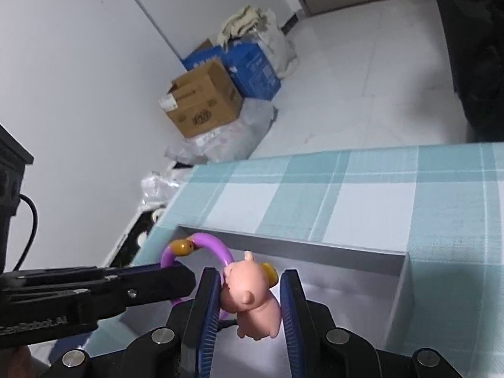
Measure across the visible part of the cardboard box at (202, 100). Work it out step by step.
Actual size ≈ 29.1 cm
Opposite edges: (170, 119), (232, 83)
Size in pixels = √((232 - 170)² + (119 - 83)²) = 72 px
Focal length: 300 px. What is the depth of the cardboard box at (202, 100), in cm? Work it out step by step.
Distance from the camera = focal length · actual size / size in pixels = 300 · 29.1 / 72 = 121.2 cm
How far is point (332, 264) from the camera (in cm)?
17.5
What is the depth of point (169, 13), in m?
1.22
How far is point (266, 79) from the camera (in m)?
1.35
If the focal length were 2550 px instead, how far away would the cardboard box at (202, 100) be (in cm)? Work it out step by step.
Distance from the camera = focal length · actual size / size in pixels = 2550 · 29.1 / 72 = 1030.6 cm
